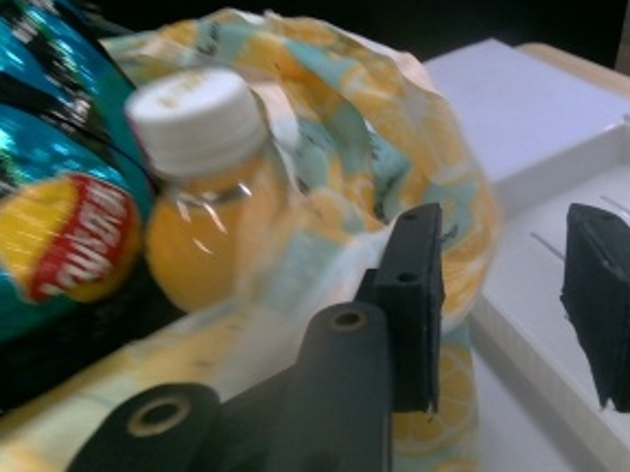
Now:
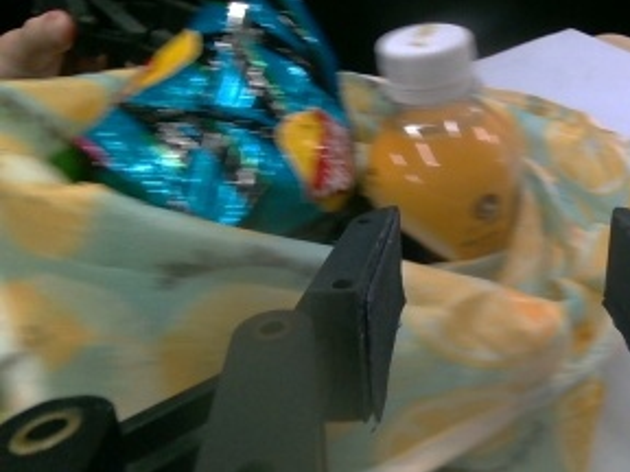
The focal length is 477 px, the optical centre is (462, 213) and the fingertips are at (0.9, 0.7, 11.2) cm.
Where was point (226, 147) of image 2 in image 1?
out of view
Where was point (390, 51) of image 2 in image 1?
[138, 113]
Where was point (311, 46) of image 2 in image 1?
[78, 87]
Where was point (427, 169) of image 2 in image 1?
[197, 251]
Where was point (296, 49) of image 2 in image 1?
[48, 95]
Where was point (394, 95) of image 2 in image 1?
[154, 161]
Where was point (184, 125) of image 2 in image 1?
out of view
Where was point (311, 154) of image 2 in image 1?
[44, 238]
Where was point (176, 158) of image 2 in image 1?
out of view
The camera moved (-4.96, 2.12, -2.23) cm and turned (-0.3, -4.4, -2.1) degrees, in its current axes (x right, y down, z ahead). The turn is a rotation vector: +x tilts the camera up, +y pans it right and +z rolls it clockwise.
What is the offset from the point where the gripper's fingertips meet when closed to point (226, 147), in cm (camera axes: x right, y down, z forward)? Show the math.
Same point in image 1: out of view, so can't triangulate
Depth by eye: about 13.8 cm
Right of the camera = (x - centre x) * depth / focal length = (226 - 462) * 13.8 / 477 = -6.8 cm
Down from the camera = (y - centre y) * depth / focal length = (147 - 213) * 13.8 / 477 = -1.9 cm
From the fingertips = (right, down, depth) - fingertips = (-6.8, -1.9, 13.8) - (0.9, 0.7, 11.2) = (-7.7, -2.6, 2.6) cm
Would the fingertips close on that exact spot? no
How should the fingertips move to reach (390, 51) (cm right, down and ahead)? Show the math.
Same point in image 1: (138, 113)
Lens distortion: small
Corrected for the turn = (138, 113) rotated by (0.3, 4.4, 2.1) degrees = (192, 104)
Parallax in x = 192 - 390 = -198 px
Pixels from centre = 192 - 462 = -270 px
Depth = (focal length * move right - pixels from centre * move ahead) / parallax = (477 * (-4.96) - (-270) * (-2.23)) / (-198) = (-2365.92 - 602.1) / (-198) = -2968.02 / (-198) = 15.0 cm
Right of the camera = (x - centre x) * depth / focal length = (390 - 462) * 15.0 / 477 = -2.3 cm
Down from the camera = (y - centre y) * depth / focal length = (51 - 213) * 15.0 / 477 = -5.1 cm
From the fingertips = (right, down, depth) - fingertips = (-2.3, -5.1, 15.0) - (0.9, 0.7, 11.2) = (-3.2, -5.8, 3.8) cm
Would the fingertips close on that exact spot? no
